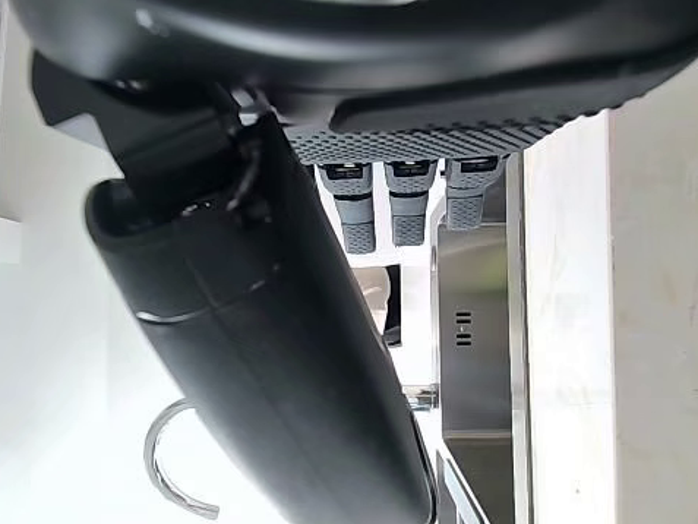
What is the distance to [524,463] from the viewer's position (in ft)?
0.876

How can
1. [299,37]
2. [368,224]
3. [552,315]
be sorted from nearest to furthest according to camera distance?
1. [299,37]
2. [368,224]
3. [552,315]

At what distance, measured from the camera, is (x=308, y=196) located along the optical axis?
2.49 inches

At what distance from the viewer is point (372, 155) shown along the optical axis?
0.338 ft

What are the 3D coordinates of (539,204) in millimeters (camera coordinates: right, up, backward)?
(110, 33, -254)

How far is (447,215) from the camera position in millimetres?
174

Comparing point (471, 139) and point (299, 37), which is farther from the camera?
point (471, 139)

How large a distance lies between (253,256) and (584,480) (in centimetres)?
21.4

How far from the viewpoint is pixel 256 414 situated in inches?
2.56

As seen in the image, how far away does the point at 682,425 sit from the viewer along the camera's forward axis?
0.172 metres

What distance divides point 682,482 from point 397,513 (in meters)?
0.159

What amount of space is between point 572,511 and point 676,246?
13.5cm

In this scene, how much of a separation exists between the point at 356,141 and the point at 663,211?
15.9 cm

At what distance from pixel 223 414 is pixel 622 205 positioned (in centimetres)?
18.4

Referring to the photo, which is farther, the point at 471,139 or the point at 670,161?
the point at 670,161

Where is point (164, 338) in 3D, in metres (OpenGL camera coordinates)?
(-0.025, -0.010, -0.060)

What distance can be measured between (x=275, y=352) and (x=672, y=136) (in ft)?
0.649

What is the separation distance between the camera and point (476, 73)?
52 millimetres

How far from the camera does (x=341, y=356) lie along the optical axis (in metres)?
0.064

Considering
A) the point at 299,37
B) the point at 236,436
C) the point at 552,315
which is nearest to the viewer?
the point at 299,37

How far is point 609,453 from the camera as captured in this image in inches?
7.06

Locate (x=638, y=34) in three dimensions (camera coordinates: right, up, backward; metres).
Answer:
(0.031, 0.024, -0.048)
